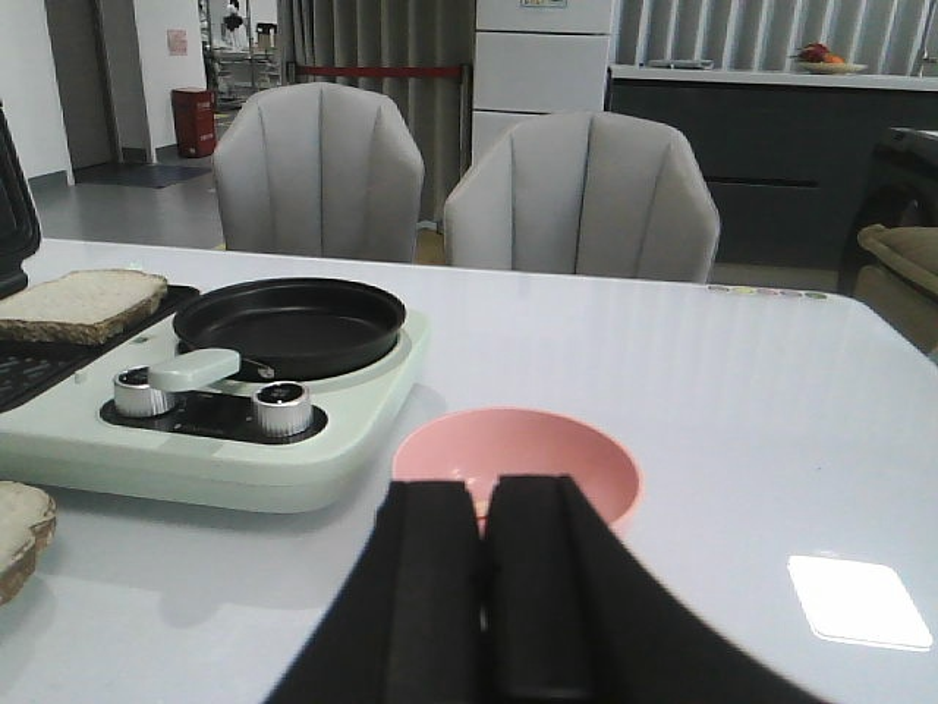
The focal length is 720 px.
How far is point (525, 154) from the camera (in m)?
1.33
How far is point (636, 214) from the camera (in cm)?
129.1
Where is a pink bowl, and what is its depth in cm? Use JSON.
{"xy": [477, 446], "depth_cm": 43.0}
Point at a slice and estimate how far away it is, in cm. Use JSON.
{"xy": [85, 307], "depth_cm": 54.5}
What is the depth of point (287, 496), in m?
0.39
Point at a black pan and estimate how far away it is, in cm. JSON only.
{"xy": [295, 329], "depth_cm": 55.9}
